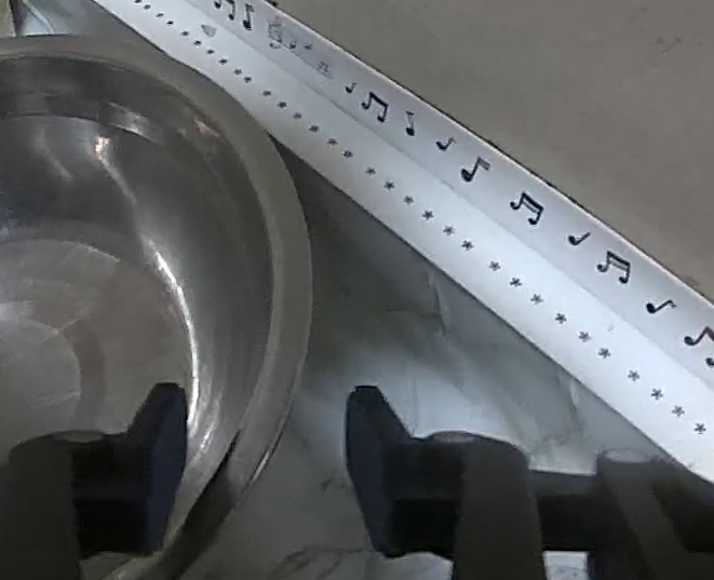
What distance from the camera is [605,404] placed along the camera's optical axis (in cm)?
16.6

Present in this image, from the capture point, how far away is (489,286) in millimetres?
175

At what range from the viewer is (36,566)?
66mm

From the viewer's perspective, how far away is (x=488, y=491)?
0.287 ft

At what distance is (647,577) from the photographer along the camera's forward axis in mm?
69

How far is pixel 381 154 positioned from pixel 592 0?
0.079 meters

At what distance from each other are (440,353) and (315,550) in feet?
0.202

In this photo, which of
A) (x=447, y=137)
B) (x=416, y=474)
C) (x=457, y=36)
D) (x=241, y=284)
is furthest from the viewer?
(x=241, y=284)

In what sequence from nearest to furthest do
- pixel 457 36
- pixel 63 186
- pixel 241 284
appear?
pixel 457 36, pixel 241 284, pixel 63 186

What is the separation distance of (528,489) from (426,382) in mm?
131

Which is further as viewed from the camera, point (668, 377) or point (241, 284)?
point (241, 284)

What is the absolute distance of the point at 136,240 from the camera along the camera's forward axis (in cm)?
23.4

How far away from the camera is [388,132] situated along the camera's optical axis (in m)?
0.192

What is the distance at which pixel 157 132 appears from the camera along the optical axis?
0.216 m

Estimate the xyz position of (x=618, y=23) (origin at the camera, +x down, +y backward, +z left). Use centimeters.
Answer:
(-4.2, -12.0, -4.3)

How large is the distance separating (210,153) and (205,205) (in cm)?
1.5

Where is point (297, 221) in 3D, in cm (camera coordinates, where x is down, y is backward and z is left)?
(-1.6, -18.6, 1.4)

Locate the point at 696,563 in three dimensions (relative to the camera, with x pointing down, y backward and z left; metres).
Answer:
(0.026, -0.069, -0.033)

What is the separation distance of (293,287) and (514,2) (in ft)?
0.250

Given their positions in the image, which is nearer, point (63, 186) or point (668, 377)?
point (668, 377)

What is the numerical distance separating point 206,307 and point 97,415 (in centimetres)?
4.5

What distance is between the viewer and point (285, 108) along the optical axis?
20.2 cm

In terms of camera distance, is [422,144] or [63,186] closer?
[422,144]
